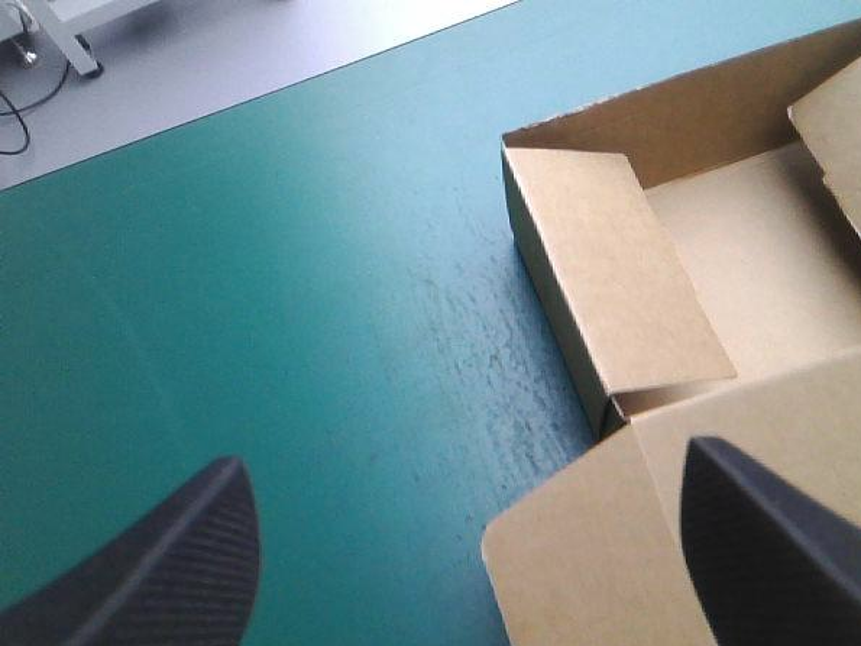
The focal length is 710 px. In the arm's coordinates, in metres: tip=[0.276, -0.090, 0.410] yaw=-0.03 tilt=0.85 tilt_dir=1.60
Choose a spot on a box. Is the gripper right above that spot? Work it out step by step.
Box: at (751, 275)
Going straight down, the gripper lands at: (509, 638)
Offset right in the picture ~ 0.185 m
Offset up in the picture ~ 0.226 m
Picture right, in the arm's axes = (cos(yaw), sin(yaw)) = (cos(-0.03), sin(-0.03)) = (1.000, -0.030)
Picture up, in the arm's axes = (-sin(yaw), cos(yaw)) = (0.030, 1.000)
Move = offset right * picture right + offset up * picture up = 0.185 * (1.000, -0.030) + 0.226 * (0.030, 1.000) = (0.192, 0.220) m
Target = tip + move = (0.276, -0.090) + (0.192, 0.220) = (0.468, 0.130) m
Distance to move = sqrt(0.192**2 + 0.220**2) = 0.292 m
Lined up (within 0.02 m)? 0.292 >= 0.02, so no
